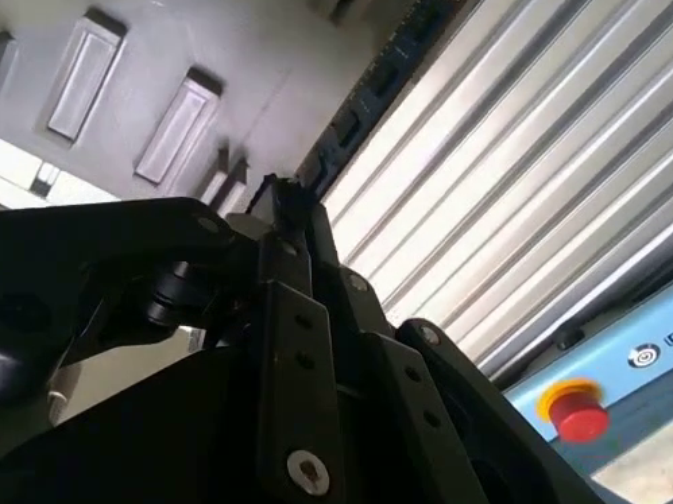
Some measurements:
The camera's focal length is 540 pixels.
For my lab report, what is the width of the red button, in inches?

1.1 inches

Distance of the red button from the lens, in inches?

11.6 inches

